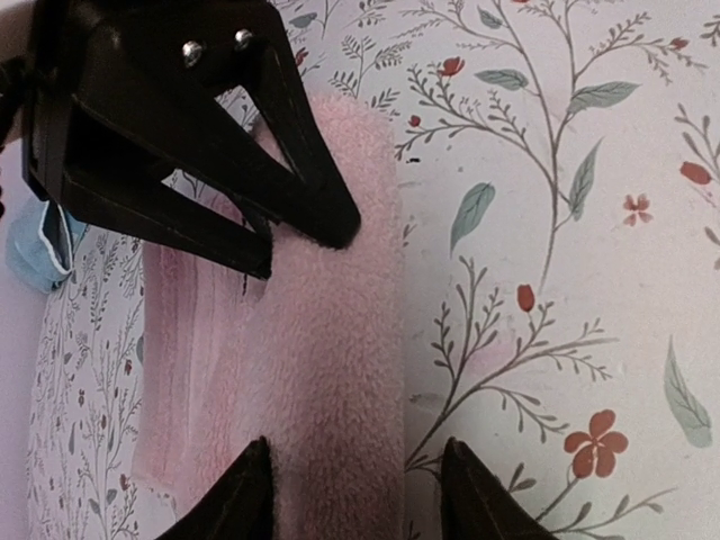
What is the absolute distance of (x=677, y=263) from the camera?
0.083 meters

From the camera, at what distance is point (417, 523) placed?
0.325ft

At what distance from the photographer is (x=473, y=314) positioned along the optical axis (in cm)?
11.3

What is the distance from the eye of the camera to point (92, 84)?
0.063 meters

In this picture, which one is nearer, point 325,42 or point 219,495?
point 219,495

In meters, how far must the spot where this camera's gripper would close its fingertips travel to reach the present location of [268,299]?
0.050

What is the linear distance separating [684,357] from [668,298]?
0.017 metres

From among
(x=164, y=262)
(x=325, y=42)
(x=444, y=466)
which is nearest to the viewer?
(x=444, y=466)

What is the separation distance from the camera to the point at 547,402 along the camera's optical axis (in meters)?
0.093

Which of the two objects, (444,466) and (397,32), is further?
(397,32)

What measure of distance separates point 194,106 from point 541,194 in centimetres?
10.3

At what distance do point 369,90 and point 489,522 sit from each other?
6.92 inches

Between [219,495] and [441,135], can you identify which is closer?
[219,495]

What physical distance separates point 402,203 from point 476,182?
2.9cm

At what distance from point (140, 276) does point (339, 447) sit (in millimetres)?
222

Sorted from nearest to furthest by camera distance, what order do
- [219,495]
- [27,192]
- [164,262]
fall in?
[219,495]
[164,262]
[27,192]

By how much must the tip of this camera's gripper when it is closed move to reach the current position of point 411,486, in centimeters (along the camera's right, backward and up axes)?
(1.7, -1.1, -1.7)

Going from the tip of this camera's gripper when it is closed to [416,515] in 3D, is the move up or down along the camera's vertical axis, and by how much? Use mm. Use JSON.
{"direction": "down", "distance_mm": 26}

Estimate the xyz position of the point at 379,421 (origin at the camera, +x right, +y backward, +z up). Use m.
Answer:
(0.005, -0.085, -0.037)

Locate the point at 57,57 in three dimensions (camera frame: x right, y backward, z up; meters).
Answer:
(-0.071, -0.062, 0.049)

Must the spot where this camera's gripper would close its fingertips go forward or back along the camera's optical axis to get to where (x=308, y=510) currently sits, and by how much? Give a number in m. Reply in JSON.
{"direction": "back", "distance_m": 0.019}

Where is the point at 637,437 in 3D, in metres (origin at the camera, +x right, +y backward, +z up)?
(0.074, -0.076, -0.046)

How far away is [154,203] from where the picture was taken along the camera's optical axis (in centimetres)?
9.7

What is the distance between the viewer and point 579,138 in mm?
110

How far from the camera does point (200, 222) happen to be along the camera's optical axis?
10.4 cm

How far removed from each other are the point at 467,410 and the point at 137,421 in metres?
0.196

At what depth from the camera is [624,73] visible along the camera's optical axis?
0.345 feet
